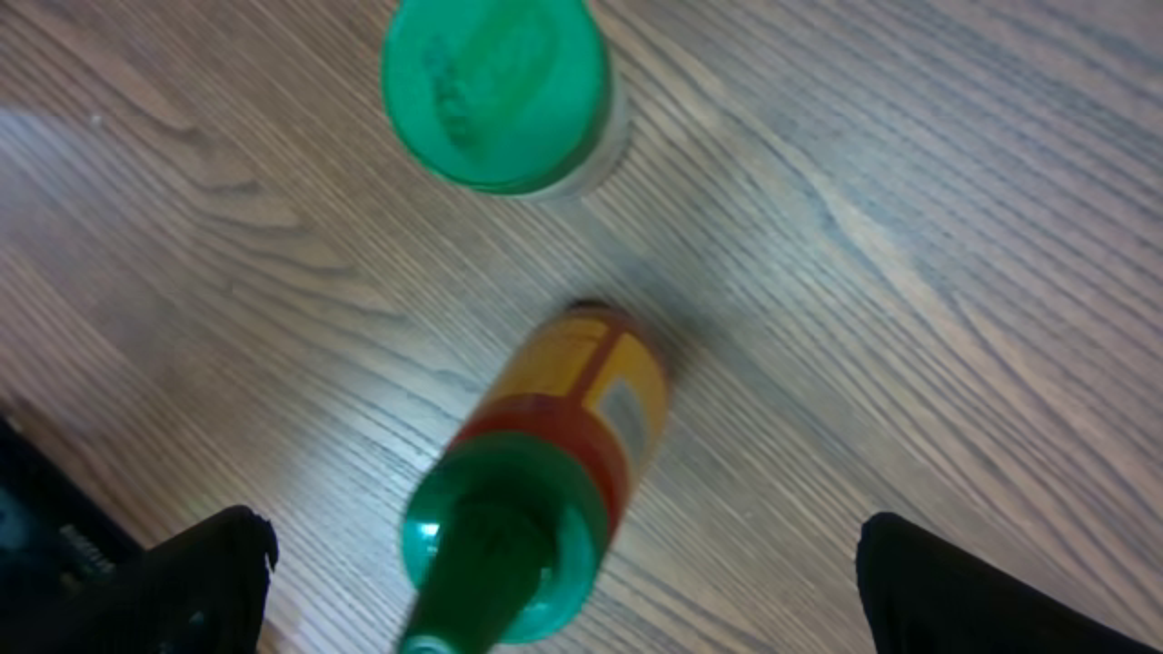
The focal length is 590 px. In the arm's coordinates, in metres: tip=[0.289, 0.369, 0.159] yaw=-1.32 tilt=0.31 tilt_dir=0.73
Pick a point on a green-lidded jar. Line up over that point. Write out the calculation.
Green-lidded jar: pixel (502, 89)
Where the gripper would land: (599, 460)
Gap right in the picture ≈ -0.034 m
Gap up in the picture ≈ 0.089 m
Picture right, in the arm's axes = (cos(yaw), sin(yaw)) = (cos(-1.32), sin(-1.32)) = (0.248, -0.969)
Picture up, in the arm's axes = (-sin(yaw), cos(yaw)) = (0.969, 0.248)
Move = gap right × picture right + gap up × picture up = -0.034 × (0.248, -0.969) + 0.089 × (0.969, 0.248) = (0.078, 0.055) m
New position = tip + move = (0.289, 0.369) + (0.078, 0.055) = (0.367, 0.424) m
Distance to move = √(0.078² + 0.055²) = 0.095 m
Lined up already (within 0.02 m)? 0.095 ≥ 0.02, so no
